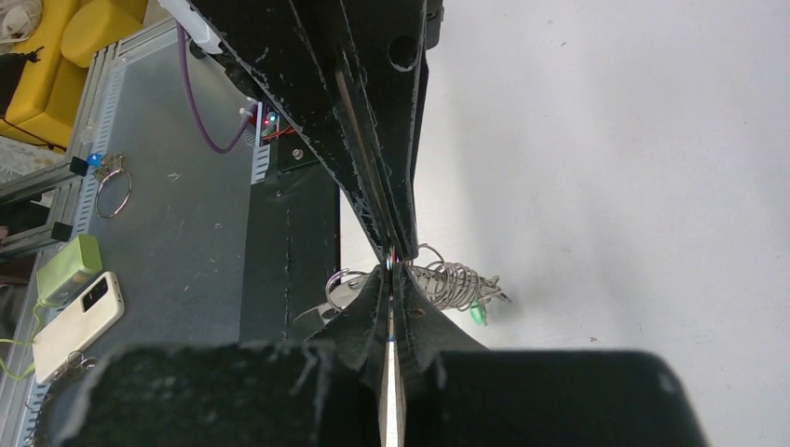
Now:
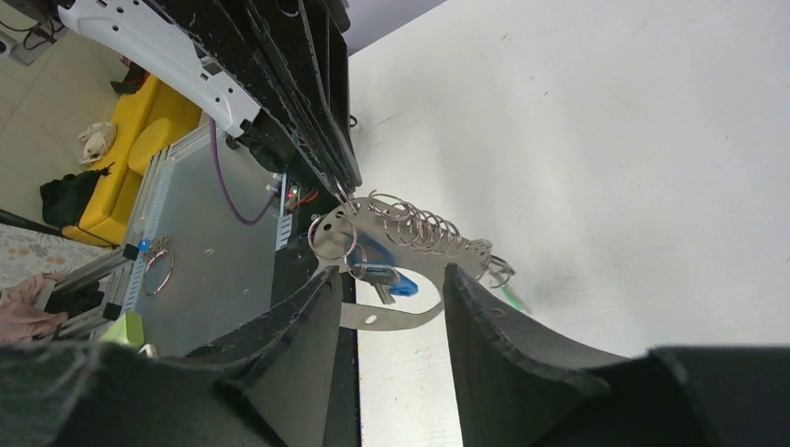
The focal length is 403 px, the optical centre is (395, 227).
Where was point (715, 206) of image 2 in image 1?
[722, 194]
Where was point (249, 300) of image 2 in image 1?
[221, 235]
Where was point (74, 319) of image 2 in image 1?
[16, 236]
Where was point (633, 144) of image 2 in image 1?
[649, 116]
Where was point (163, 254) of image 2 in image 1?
[118, 173]
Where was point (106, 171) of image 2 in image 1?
[34, 57]
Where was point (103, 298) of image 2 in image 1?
[49, 215]
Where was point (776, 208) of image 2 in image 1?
[780, 203]
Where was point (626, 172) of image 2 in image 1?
[638, 146]
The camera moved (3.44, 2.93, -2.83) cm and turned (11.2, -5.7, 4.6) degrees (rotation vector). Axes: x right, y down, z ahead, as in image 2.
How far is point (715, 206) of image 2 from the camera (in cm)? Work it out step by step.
In image 1: (722, 194)
Lens distortion: small
Corrected for the turn = (722, 194) rotated by (-11.2, 5.7, -4.6) degrees = (792, 243)
Parallax in x = 792 - 715 = 77 px
Pixels from centre = 792 - 395 = 397 px
Depth = (focal length · move right - pixels from centre · move ahead) / parallax = (403 · 3.44 - 397 · (-2.83)) / 77 = (1386.32 - (-1123.51)) / 77 = 2509.83 / 77 = 32.6 cm
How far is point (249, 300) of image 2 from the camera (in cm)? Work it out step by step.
In image 1: (221, 235)
Lens distortion: small
Corrected for the turn = (221, 235) rotated by (-11.2, 5.7, -4.6) degrees = (267, 326)
Parallax in y = 326 - 300 = 26 px
Pixels from centre = 326 - 227 = 99 px
Depth = (focal length · move down - pixels from centre · move ahead) / parallax = (403 · 2.93 - 99 · (-2.83)) / 26 = (1180.79 - (-280.17)) / 26 = 1460.96 / 26 = 56.2 cm
